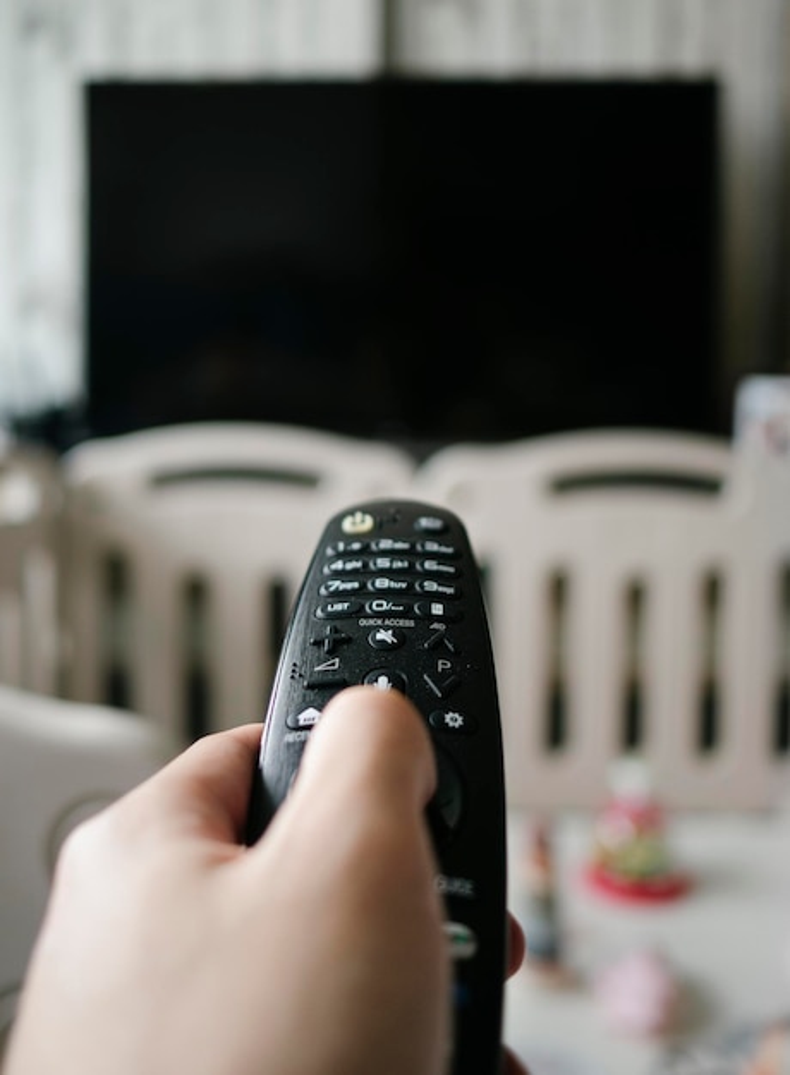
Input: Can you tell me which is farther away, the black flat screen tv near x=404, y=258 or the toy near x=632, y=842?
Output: black flat screen tv
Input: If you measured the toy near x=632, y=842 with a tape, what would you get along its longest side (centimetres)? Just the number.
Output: 15
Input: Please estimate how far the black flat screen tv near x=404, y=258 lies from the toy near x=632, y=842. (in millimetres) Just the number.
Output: 2216
